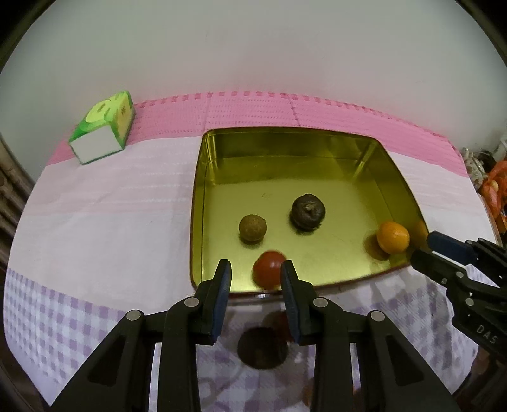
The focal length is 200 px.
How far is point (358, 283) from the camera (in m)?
0.169
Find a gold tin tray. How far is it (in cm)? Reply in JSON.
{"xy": [196, 202], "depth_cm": 16.0}
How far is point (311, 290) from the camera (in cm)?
8.7
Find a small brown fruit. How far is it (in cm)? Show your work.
Pixel: (252, 228)
Opposite edges: (239, 229), (266, 229)
Size in the image = 266 - 239 = 27 px
True size ≈ 2.6 cm
Depth = focal length · true size / size in the image = 200 · 2.6 / 27 = 19.3 cm
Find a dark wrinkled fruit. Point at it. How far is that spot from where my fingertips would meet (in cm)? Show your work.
Where the fingertips would meet: pixel (253, 264), depth ≈ 13.1 cm
Dark wrinkled fruit: pixel (308, 211), depth ≈ 18.5 cm
Forward = object depth - fingertip depth = 18.5 - 13.1 = 5.4 cm
Right of the fingertips ≈ 5.4 cm
Down from the fingertips ≈ -3.8 cm
Distance = √(forward² + right² + down²) = √(5.4² + 5.4² + (-3.8)²) = 8.5 cm
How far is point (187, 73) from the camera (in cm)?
30.6
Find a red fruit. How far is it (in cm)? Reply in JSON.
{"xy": [268, 272], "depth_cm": 15.0}
